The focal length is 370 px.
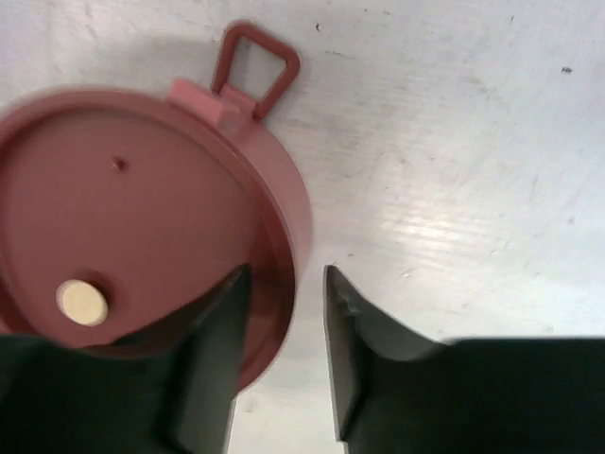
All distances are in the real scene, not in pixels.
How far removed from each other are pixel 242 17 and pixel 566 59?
0.494ft

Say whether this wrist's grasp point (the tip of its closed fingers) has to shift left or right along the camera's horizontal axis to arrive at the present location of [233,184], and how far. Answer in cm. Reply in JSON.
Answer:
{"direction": "left", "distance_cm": 2.0}

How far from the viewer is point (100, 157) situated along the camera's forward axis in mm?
144

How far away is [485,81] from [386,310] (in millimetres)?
132

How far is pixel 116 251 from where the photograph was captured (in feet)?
0.519

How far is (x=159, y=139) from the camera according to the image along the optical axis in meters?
0.139

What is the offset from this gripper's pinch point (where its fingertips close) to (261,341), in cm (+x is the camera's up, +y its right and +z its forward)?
(-3.0, -1.1, 0.8)

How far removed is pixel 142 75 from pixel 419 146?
0.485 feet

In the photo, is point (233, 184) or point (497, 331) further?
point (497, 331)

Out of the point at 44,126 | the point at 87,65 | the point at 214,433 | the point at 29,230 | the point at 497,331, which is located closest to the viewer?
the point at 214,433

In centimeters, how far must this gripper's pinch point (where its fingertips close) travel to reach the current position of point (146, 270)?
6.2

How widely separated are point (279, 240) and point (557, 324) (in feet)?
0.580

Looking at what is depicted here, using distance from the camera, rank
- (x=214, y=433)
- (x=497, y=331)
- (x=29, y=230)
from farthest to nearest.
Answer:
(x=497, y=331), (x=29, y=230), (x=214, y=433)

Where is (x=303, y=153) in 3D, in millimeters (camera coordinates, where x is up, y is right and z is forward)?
(42, 1, 195)

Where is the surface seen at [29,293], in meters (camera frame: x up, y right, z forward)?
(-0.029, -0.129, 0.173)

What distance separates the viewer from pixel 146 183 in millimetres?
146

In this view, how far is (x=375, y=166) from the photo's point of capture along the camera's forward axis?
193mm

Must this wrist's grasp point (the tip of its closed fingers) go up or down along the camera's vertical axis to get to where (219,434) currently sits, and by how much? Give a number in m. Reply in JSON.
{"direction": "down", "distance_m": 0.037}

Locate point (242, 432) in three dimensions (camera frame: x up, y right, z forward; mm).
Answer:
(-148, -45, 271)

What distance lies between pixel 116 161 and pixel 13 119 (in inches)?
1.47

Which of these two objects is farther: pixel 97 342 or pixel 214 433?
pixel 97 342

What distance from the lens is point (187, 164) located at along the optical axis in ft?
0.460

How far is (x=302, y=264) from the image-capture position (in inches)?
8.26

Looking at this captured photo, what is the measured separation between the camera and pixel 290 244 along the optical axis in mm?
142

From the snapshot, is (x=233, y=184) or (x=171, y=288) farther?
(x=171, y=288)

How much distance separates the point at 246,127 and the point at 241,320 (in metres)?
0.085

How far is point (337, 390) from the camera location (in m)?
0.103
